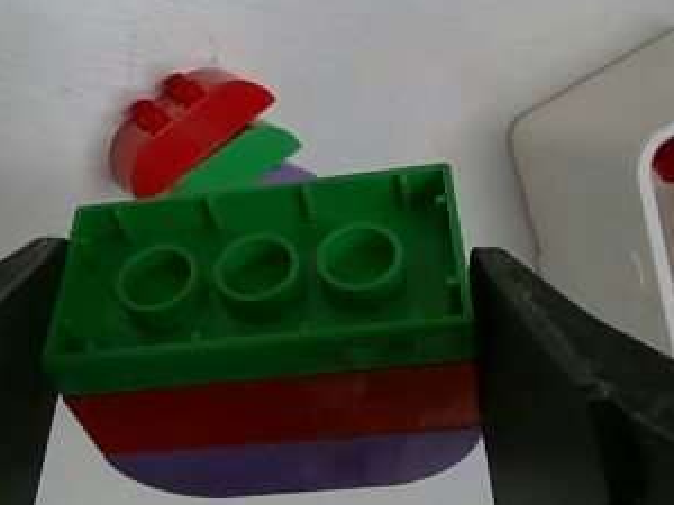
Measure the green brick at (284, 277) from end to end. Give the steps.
Real span ≈ 6.2 cm
Opposite edges: (59, 298), (464, 261)
Span in pixels = √((464 − 59)² + (298 − 261)²) = 407 px
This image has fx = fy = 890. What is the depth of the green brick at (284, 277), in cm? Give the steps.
Distance from the camera = focal length × real span ÷ span in pixels = 890 × 6.2 ÷ 407 = 13.6 cm
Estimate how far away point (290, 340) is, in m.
0.124
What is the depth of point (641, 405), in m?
0.080
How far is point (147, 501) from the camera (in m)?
0.379
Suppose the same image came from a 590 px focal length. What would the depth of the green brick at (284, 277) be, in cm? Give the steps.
Distance from the camera = focal length × real span ÷ span in pixels = 590 × 6.2 ÷ 407 = 9.0 cm
